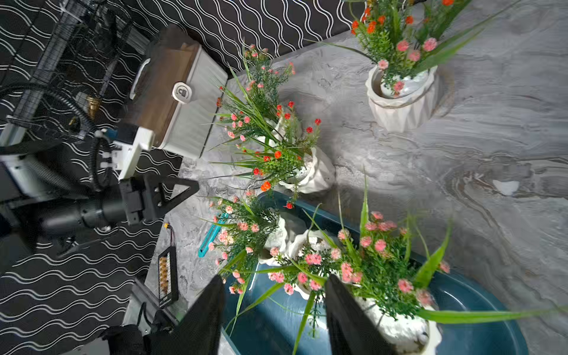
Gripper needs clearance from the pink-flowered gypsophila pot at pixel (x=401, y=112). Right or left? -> left
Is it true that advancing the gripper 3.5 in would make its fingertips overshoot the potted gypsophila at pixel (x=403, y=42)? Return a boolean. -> false
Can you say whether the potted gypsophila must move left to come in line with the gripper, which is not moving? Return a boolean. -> true
